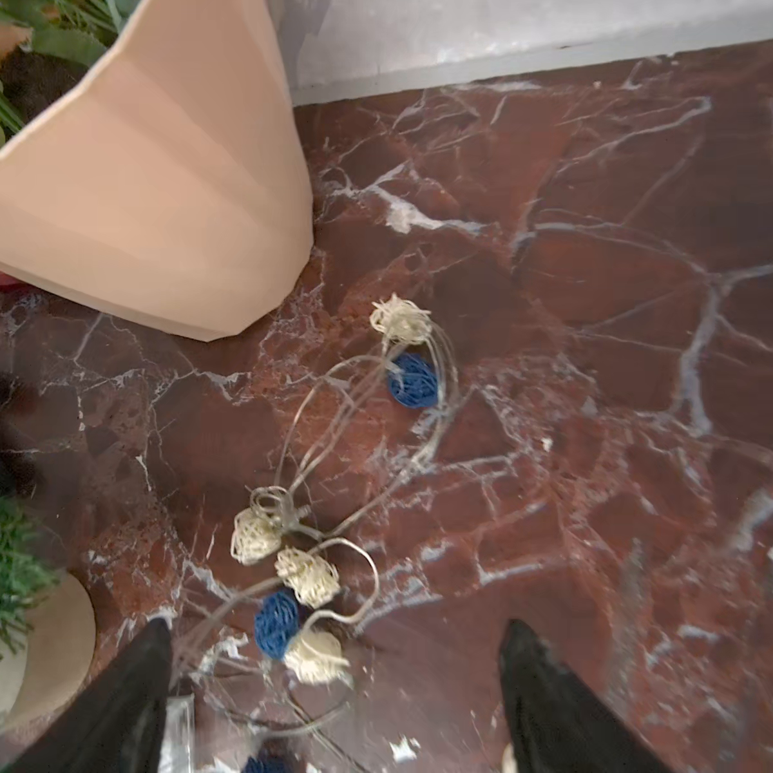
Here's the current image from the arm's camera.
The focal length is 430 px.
Between the claim that the potted plant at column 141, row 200 is further left than the blue ball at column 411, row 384 and the claim that the blue ball is further left than the potted plant, which is mistaken, the second claim or the first claim?
[A] the second claim [B] the first claim
A
If I poke the right side of the blue ball, as seen in the image, does it move closer to the potted plant?
[A] yes [B] no
A
